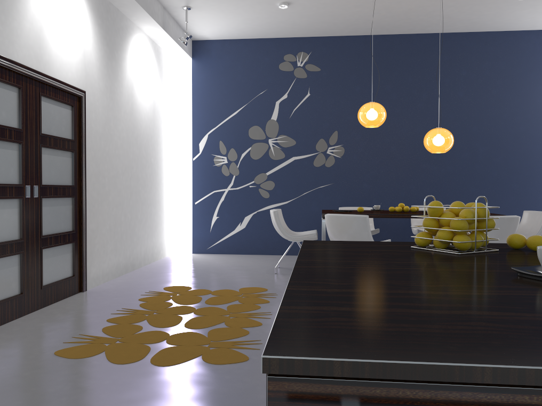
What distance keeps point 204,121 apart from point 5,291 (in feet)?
15.2

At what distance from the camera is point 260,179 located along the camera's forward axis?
7665 mm

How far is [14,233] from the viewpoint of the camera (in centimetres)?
381

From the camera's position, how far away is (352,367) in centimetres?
53

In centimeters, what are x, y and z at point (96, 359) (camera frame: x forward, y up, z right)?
(291, -96, -107)

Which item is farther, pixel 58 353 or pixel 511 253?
pixel 58 353

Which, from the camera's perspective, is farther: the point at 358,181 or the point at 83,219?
the point at 358,181

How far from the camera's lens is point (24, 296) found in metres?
3.91

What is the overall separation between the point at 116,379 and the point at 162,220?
479 cm

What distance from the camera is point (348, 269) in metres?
1.13

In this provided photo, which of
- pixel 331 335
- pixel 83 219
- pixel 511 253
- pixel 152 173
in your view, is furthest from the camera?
pixel 152 173

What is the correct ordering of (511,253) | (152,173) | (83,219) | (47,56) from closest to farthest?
1. (511,253)
2. (47,56)
3. (83,219)
4. (152,173)

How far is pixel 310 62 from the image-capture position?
24.7 ft

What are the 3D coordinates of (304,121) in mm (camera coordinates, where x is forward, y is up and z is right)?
(7567, 1310, 542)

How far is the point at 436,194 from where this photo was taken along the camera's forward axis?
7382mm

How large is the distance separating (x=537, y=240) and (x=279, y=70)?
655 cm

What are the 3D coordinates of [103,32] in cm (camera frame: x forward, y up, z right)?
(526, 189, -186)

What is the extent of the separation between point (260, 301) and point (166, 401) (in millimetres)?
2138

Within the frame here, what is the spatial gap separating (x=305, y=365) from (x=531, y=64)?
8054 millimetres

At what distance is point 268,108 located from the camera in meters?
7.62

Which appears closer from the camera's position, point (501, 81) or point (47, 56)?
point (47, 56)

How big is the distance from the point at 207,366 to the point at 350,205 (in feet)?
16.7

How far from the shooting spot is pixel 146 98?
6.55m
